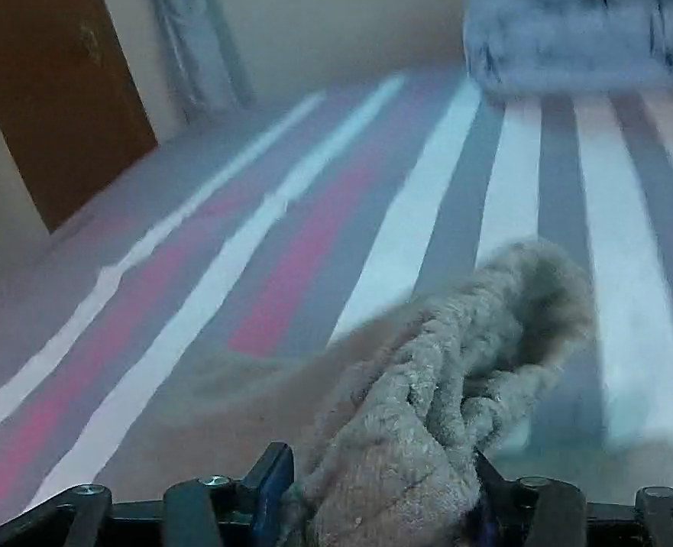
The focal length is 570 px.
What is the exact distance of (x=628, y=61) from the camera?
73.7cm

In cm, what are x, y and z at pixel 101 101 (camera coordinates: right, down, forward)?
(-97.0, -71.8, 216.5)

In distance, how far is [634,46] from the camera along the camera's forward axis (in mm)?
724

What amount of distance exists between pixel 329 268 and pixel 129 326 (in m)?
0.238

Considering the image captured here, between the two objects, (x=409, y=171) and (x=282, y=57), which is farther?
(x=282, y=57)

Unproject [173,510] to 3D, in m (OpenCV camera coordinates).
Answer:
(-0.026, 0.037, 0.083)

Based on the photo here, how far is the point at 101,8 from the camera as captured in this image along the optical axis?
193.2 cm

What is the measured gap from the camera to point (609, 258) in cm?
43.6

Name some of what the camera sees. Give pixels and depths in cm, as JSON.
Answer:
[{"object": "folded blue quilt", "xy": [635, 12], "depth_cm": 70.2}]

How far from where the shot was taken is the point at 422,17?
162.4 centimetres

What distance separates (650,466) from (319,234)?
0.446 meters

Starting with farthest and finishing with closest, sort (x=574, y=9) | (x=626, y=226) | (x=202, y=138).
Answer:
(x=202, y=138) → (x=574, y=9) → (x=626, y=226)

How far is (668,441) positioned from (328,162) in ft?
2.188

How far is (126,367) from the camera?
54.3cm

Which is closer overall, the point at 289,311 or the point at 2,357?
the point at 289,311

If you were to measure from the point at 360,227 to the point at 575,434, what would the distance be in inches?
14.52

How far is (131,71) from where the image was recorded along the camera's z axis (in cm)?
206.5

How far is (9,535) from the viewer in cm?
7.1
